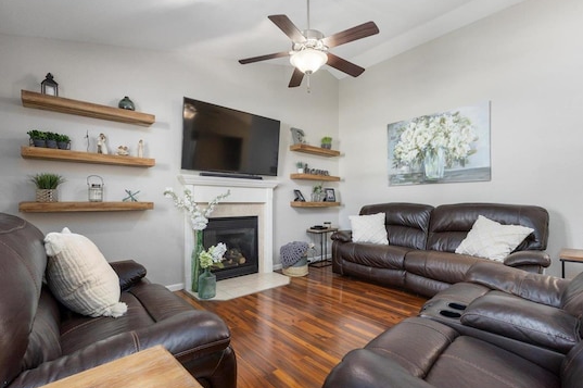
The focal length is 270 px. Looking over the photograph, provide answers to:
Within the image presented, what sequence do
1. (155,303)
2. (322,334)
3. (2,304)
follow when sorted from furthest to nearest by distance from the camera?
(322,334) → (155,303) → (2,304)

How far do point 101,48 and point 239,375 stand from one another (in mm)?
3168

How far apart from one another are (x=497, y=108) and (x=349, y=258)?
98.4 inches

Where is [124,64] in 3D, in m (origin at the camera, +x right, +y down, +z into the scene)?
(-1.74, -1.34, 2.84)

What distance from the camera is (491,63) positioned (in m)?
3.34

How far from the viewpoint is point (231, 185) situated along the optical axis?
3.55 m

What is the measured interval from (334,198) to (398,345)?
3799 mm

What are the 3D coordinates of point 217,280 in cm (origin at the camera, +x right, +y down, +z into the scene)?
(-93, 110, 340)

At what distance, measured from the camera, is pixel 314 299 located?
2.85 meters

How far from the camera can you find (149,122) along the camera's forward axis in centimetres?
285

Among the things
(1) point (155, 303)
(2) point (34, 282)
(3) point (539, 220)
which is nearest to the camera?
(2) point (34, 282)

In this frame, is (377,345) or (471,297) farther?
(471,297)

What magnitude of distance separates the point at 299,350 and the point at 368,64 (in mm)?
4333

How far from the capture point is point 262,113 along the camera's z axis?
3979 mm

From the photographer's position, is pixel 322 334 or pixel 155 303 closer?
pixel 155 303

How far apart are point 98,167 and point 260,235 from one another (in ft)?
6.85

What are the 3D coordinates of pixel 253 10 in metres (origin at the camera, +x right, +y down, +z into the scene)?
(-0.36, -1.72, 2.60)

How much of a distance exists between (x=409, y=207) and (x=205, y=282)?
2.75 metres

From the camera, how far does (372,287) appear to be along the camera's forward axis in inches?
129

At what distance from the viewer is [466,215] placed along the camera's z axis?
3213 millimetres

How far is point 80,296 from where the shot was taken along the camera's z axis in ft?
4.24

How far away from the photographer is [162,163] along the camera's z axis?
3079 millimetres

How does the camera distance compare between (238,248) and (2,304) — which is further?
(238,248)
